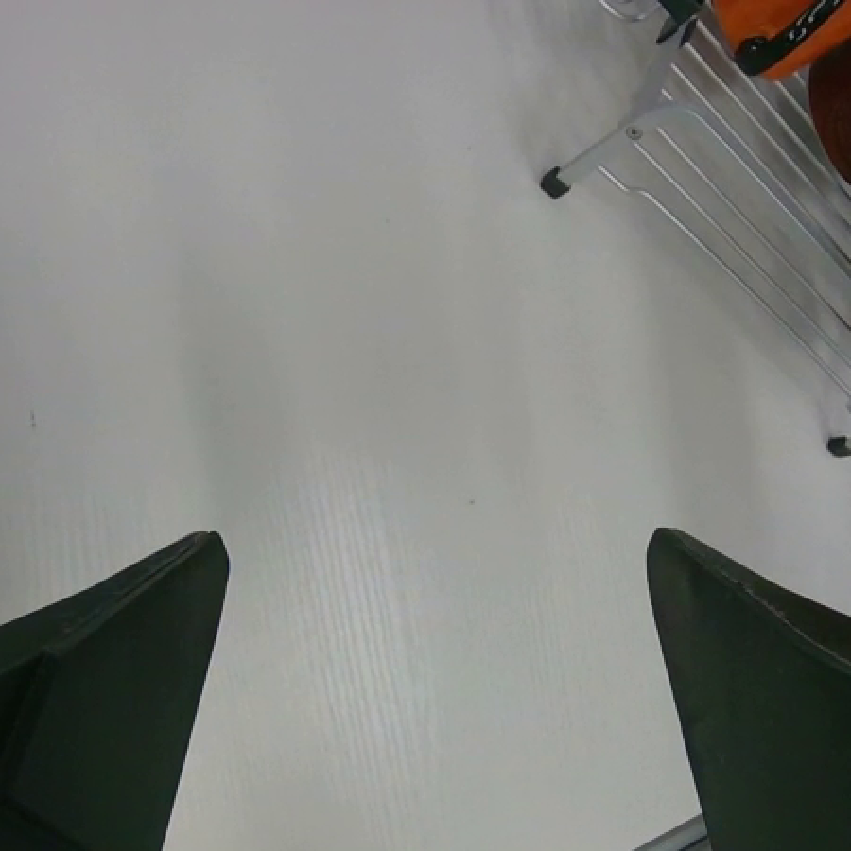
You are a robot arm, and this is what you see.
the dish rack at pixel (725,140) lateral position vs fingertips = 14.1 cm right
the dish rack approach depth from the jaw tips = 26.9 cm
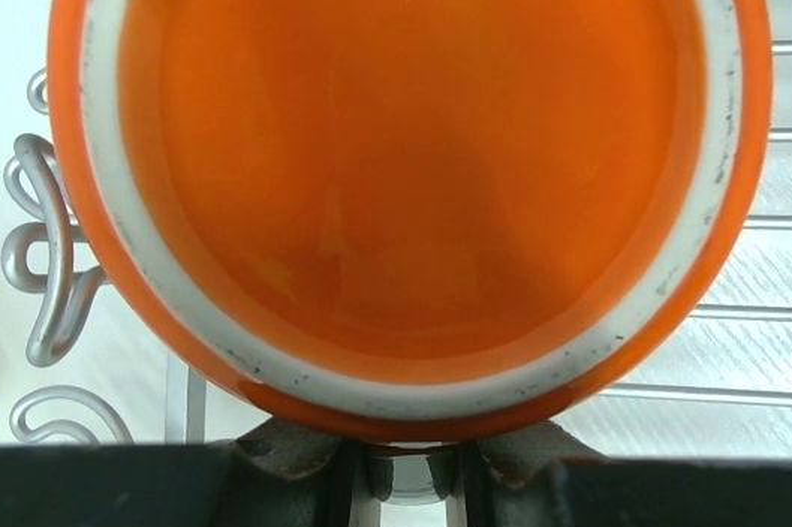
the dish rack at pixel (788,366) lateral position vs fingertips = 12.0 cm right
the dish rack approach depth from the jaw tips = 1.3 cm
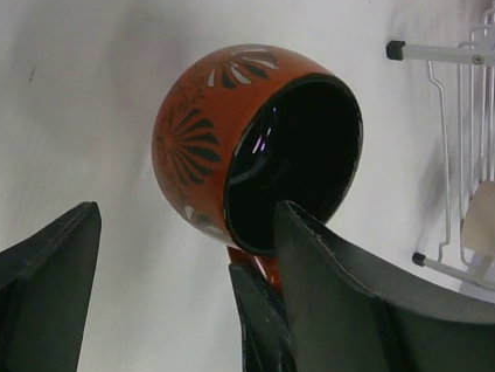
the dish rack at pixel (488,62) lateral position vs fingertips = 21.8 cm right
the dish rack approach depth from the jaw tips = 18.1 cm
